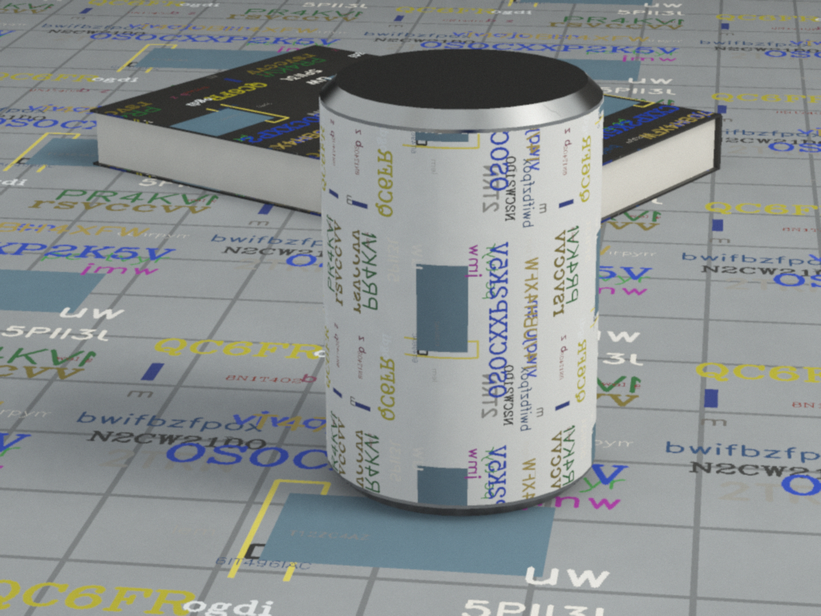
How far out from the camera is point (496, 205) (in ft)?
1.761

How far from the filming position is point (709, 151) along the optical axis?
2.847 ft

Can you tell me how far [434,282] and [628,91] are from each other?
1.545ft

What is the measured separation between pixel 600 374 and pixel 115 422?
14.8cm

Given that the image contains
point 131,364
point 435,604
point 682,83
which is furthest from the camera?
point 682,83

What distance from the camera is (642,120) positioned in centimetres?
85.6

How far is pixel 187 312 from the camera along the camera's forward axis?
2.357 feet

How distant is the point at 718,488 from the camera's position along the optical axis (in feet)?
1.917

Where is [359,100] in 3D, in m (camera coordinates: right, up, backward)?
(-0.013, 0.052, -0.543)

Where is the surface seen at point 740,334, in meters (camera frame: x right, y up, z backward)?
(0.106, -0.008, -0.696)

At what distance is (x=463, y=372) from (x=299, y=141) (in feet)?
0.971

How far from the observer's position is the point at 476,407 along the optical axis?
554 millimetres

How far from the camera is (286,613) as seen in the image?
519mm

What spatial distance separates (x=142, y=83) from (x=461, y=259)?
504mm

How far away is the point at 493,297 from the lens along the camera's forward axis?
545 millimetres

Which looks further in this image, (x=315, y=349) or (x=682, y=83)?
(x=682, y=83)

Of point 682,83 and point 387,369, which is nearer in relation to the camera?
point 387,369
